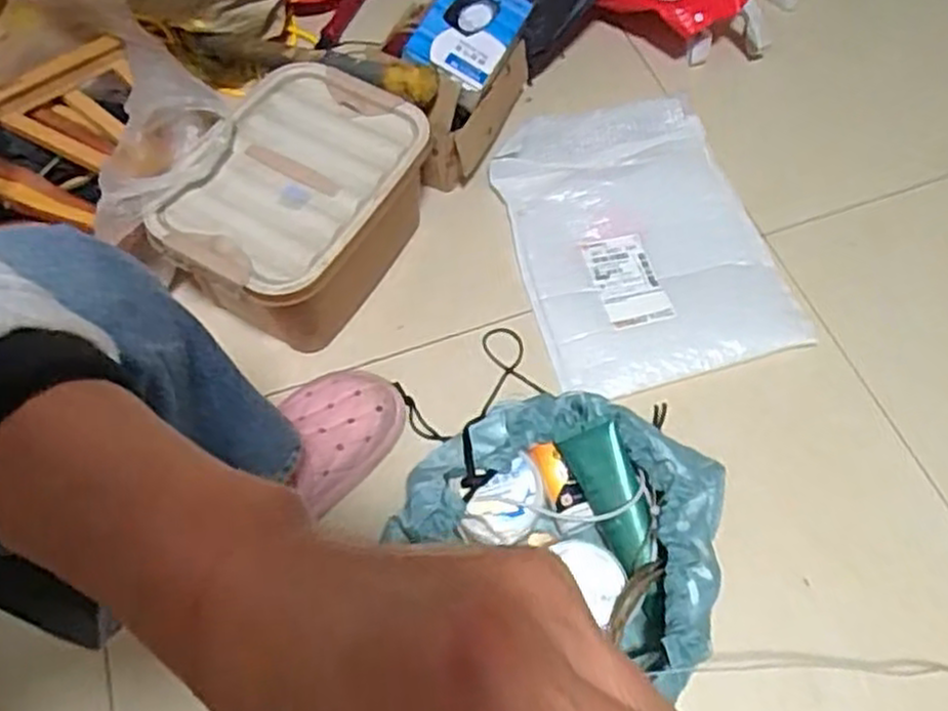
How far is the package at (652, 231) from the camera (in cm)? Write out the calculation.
Edges: (602, 109), (691, 378)
Real size ~ 33.8 cm
Size in pixels = sqrt((691 - 602)**2 + (378 - 109)**2) = 283 px
Focal length ~ 770 px
Depth = focal length * real size / size in pixels = 770 * 33.8 / 283 = 92.0 cm
